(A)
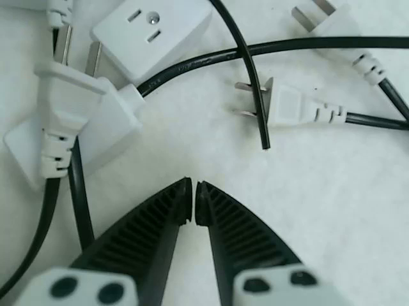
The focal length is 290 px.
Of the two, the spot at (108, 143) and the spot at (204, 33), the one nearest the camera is the spot at (108, 143).
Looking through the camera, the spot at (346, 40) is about 5.0 inches away.
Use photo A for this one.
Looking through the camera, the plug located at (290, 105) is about 5.1 inches away.
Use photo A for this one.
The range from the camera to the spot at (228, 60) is 5.2 inches.
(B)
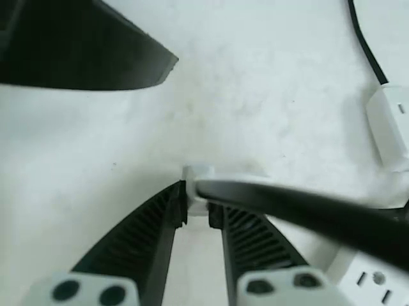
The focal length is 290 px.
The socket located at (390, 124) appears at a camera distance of 6.2 inches.
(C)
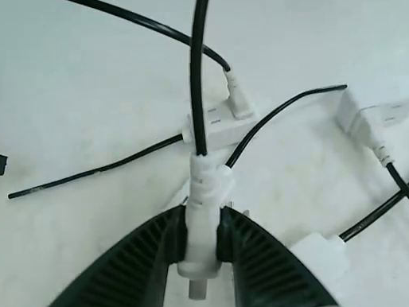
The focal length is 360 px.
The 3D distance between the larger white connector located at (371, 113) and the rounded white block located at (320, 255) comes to 4.2 inches.
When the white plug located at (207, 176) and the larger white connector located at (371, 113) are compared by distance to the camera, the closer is the white plug.
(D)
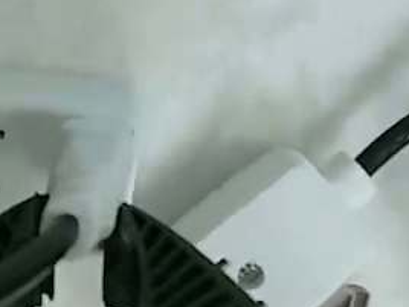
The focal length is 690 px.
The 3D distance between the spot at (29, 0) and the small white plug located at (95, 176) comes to 2.0 inches.
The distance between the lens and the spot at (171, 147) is 6.9 inches.
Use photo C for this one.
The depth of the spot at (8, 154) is 11.0 inches.
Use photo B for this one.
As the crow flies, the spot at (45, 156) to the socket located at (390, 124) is 7.6 inches.
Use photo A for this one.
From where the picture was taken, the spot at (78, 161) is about 4.1 inches away.
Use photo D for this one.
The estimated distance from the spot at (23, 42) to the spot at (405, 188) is 4.1 inches.
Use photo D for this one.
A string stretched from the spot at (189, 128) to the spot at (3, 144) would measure 1.8 inches.
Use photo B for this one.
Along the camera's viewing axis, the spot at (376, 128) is 6.6 inches out.
